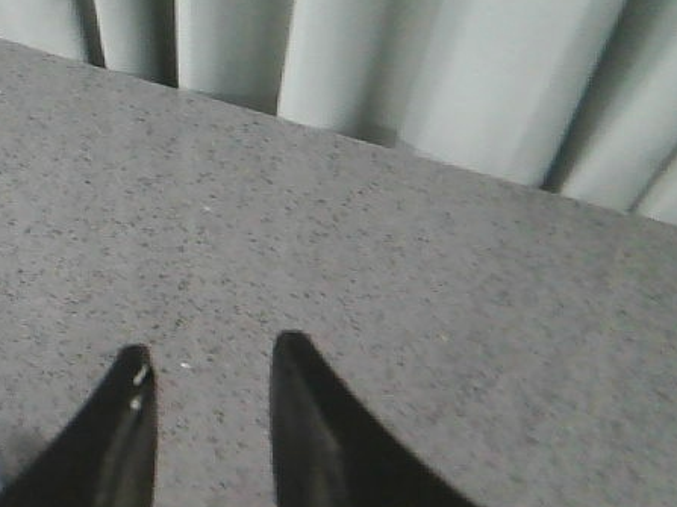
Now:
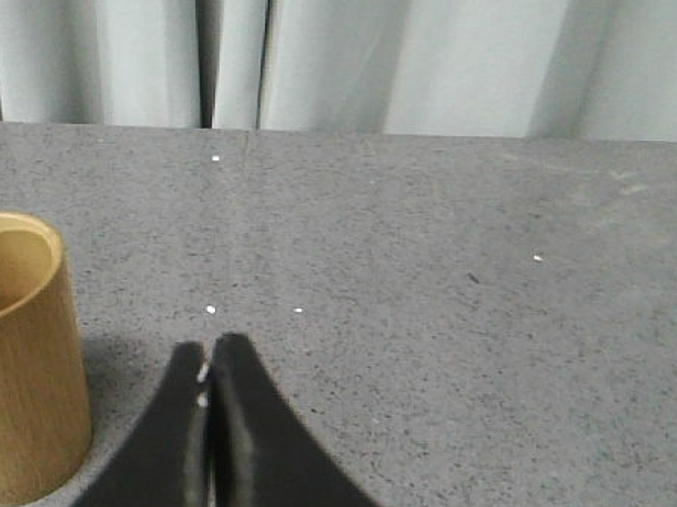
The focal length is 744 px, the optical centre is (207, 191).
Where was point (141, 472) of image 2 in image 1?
on the gripper
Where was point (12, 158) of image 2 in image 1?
[288, 186]
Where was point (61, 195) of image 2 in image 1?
[350, 272]
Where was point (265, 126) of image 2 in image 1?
[650, 212]
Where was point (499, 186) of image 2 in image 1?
out of view
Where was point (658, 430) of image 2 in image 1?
out of view
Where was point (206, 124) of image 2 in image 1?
[555, 182]
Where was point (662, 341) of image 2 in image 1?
out of view
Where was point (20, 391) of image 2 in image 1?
out of view
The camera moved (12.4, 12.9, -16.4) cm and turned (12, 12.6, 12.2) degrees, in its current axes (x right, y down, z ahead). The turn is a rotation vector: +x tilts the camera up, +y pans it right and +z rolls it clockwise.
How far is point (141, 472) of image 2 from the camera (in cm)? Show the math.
Same point in image 1: it moves with the camera, so can't triangulate
Depth ≈ 7.7 cm
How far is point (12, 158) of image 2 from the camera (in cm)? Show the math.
Same point in image 1: (288, 186)
Lens distortion: small
Corrected for the turn = (288, 186) rotated by (-12, -12.6, -12.2) degrees = (138, 344)
Disparity in y = 344 - 158 = 186 px
Pixels from centre = 344 - 191 = 153 px
Depth = (focal length · move down - pixels from centre · move ahead) / disparity = (744 · 12.9 - 153 · (-16.4)) / 186 = (9597.6 - (-2509.2)) / 186 = 12106.8 / 186 = 65.1 cm
